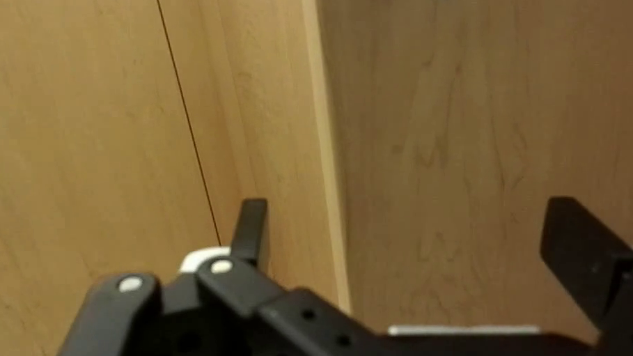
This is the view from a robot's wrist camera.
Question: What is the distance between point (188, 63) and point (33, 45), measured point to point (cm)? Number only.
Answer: 24.0

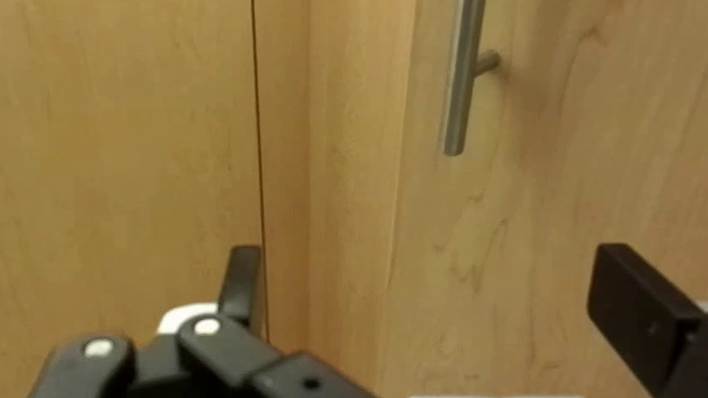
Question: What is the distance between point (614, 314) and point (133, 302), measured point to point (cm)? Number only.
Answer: 77.6

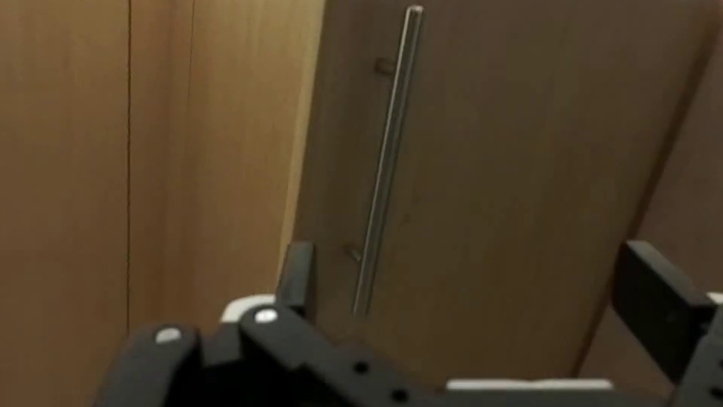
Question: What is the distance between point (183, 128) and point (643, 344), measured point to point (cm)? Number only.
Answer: 91.4

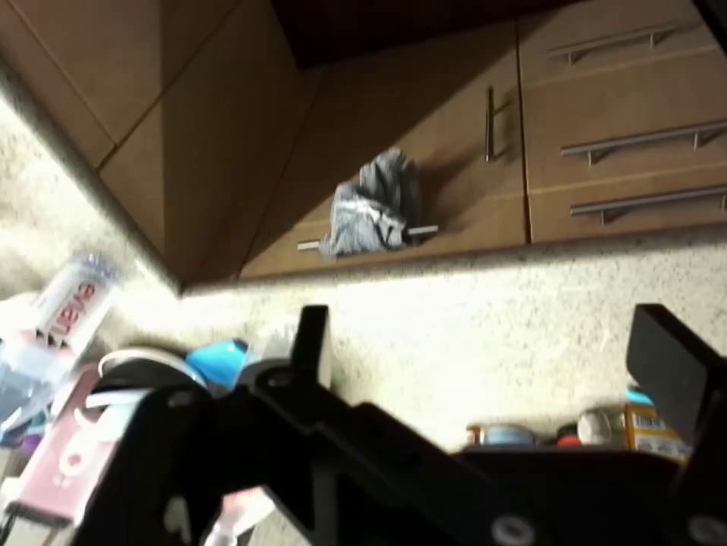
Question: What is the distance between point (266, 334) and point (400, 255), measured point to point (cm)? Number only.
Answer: 24.2

